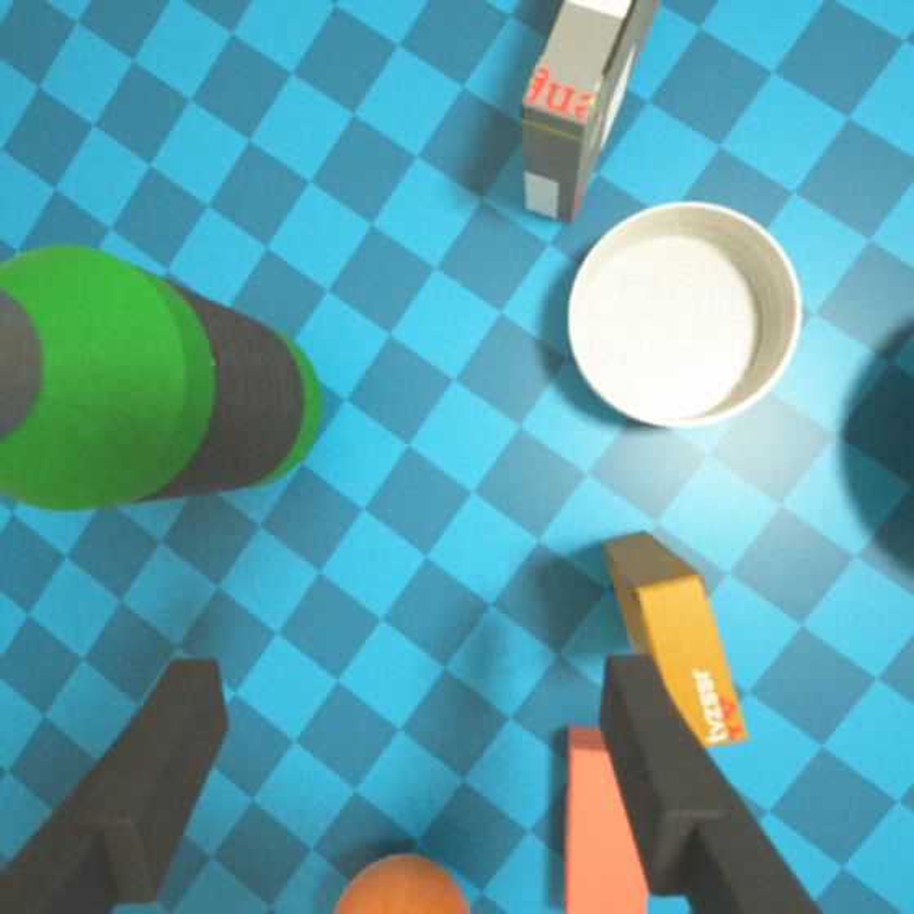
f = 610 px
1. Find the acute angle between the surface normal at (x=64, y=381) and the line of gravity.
56 deg
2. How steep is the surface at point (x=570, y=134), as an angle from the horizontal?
90 deg
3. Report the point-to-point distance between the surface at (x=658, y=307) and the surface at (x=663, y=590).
0.09 m
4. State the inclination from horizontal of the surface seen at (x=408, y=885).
77 deg
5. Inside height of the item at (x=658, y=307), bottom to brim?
0.02 m
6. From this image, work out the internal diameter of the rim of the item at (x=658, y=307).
0.06 m
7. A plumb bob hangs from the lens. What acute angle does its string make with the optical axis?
8 deg
